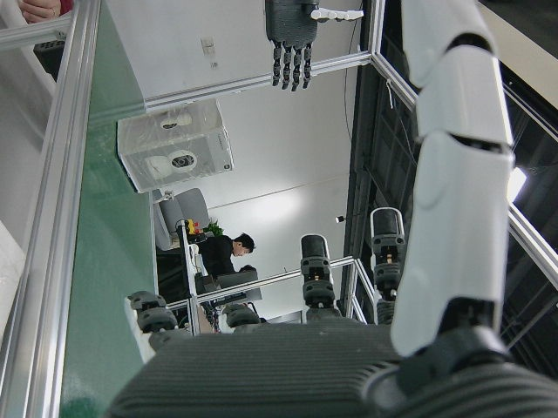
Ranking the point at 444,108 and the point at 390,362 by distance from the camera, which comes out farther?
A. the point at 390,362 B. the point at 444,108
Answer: B.
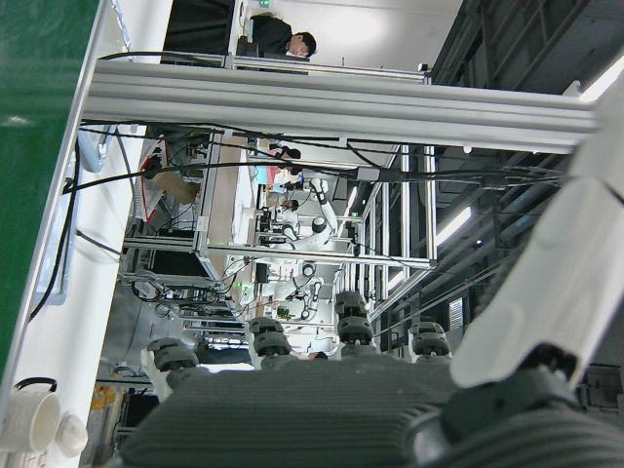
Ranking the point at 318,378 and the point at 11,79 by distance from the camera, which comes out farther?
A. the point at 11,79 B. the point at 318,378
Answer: A.
